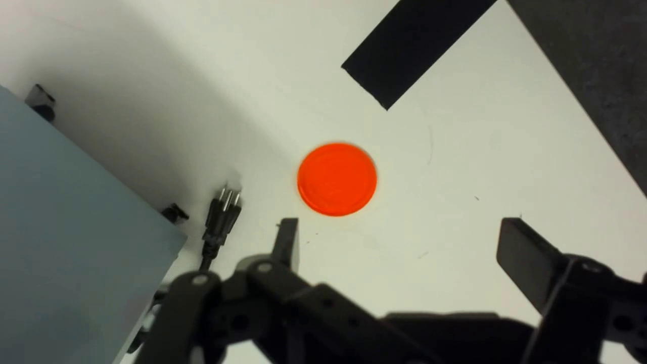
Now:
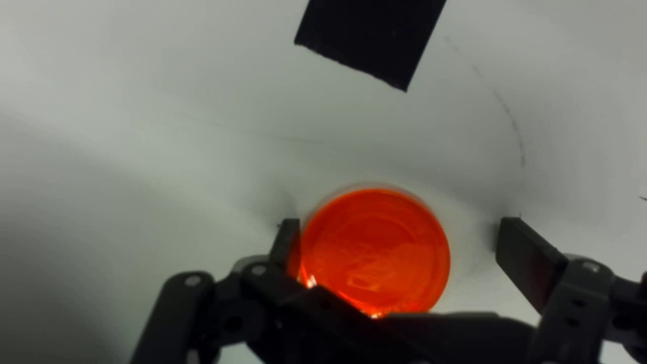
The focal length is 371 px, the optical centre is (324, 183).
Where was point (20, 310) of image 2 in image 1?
[142, 151]
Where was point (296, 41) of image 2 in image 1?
[342, 66]
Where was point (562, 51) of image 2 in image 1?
[467, 118]
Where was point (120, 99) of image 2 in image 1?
[239, 60]
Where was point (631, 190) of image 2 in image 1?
[472, 193]
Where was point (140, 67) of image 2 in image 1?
[256, 48]
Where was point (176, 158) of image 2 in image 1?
[257, 102]
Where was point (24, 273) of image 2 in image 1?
[151, 132]
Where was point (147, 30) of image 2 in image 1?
[267, 31]
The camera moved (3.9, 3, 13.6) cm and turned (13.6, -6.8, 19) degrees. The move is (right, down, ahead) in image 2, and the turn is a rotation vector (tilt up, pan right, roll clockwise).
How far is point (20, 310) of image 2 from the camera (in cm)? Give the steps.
Match in image 1: (142, 151)
Lens distortion: small
Corrected for the turn = (142, 151) rotated by (-13.6, 6.8, -19) degrees = (203, 290)
Parallax in x = 203 − 20 = 183 px
Pixels from centre = 203 − 324 = -121 px
Depth = (focal length × move right − pixels from centre × move ahead) / parallax = (371 × 3.9 − (-121) × 13.6) / 183 = (1446.9 − (-1645.6)) / 183 = 3092.5 / 183 = 16.9 cm
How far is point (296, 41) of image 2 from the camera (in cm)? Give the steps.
Match in image 1: (342, 66)
Lens distortion: small
Corrected for the turn = (342, 66) rotated by (-13.6, 6.8, -19) degrees = (361, 149)
Parallax in y = 149 − 41 = 108 px
Pixels from centre = 149 − 183 = -34 px
Depth = (focal length × move down − pixels from centre × move ahead) / parallax = (371 × 3 − (-34) × 13.6) / 108 = (1113 − (-462.4)) / 108 = 1575.4 / 108 = 14.6 cm
